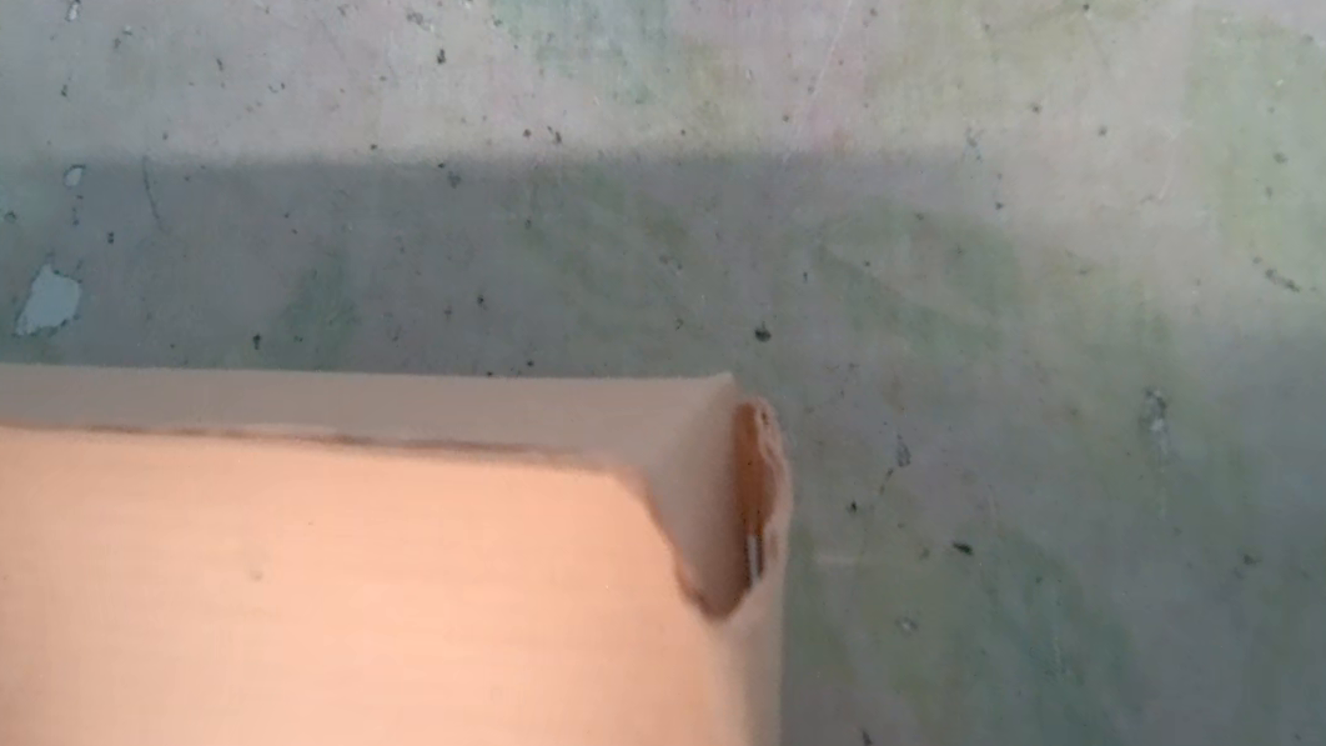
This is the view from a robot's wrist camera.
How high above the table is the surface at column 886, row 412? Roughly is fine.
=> 0 cm.
